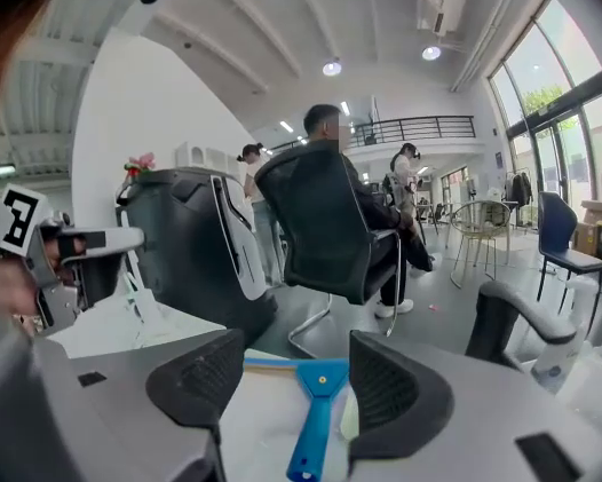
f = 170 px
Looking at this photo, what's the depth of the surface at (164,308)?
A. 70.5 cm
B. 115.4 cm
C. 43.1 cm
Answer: C. 43.1 cm
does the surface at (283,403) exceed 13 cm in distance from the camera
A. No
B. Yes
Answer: B. Yes
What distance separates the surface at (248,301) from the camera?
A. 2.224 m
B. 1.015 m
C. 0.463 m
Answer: B. 1.015 m
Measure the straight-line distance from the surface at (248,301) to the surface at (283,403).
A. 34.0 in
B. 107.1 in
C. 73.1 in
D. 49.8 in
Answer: A. 34.0 in
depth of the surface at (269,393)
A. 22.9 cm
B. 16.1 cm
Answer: A. 22.9 cm
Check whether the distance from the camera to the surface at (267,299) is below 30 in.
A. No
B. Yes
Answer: A. No
